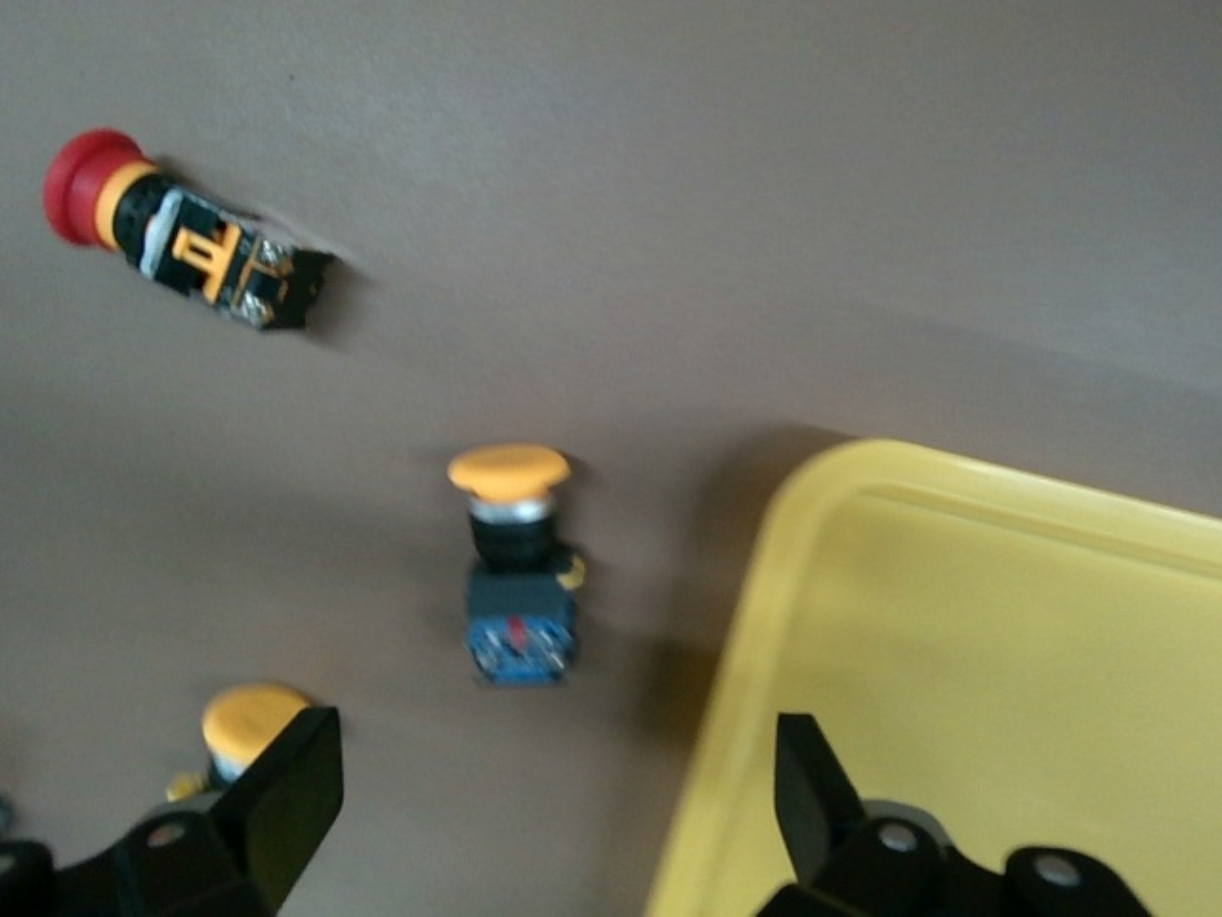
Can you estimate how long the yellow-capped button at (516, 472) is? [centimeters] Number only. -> 3.9
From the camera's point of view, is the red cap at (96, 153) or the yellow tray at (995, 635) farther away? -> yellow tray
